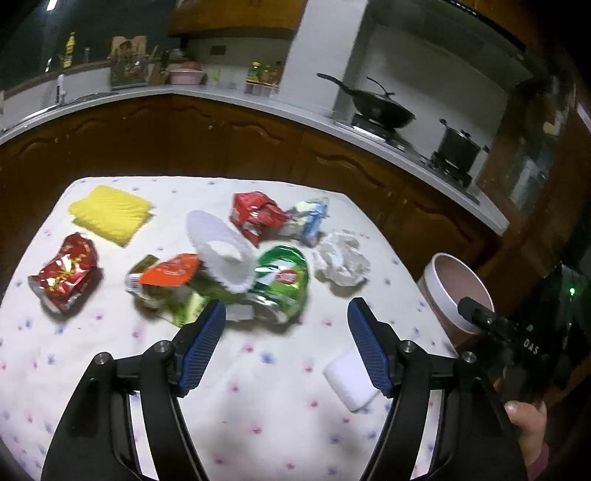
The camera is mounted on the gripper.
Quick one: depth of the table at pixel (273, 418)? Give it in millimeters. Tell me briefly.

Roughly 161 millimetres from the viewpoint.

Quick one: depth of the trash at pixel (221, 255)? Give it in millimeters. Tell me briefly.

Roughly 180 millimetres from the viewpoint.

Quick one: depth of the surface at (300, 165)? Give it in millimeters. Tell me briefly.

Roughly 927 millimetres from the viewpoint.

Quick one: depth of the surface at (417, 93)? Give it in millimeters. Tell me briefly.

Roughly 920 millimetres from the viewpoint.

Quick one: depth of the surface at (227, 282)? Give it in millimeters. Tell me briefly.

Roughly 186 millimetres from the viewpoint.

Quick one: depth of the surface at (195, 417)? Give it in millimeters. Tell me briefly.

Roughly 143 millimetres from the viewpoint.

At what distance from the camera does the surface at (117, 348) appear? Give it in millimeters. Tell me briefly.

162 millimetres.

So how far away from us is the surface at (142, 273) in this picture? Give it in millimeters. Tell me briefly.

It's 200 millimetres away.

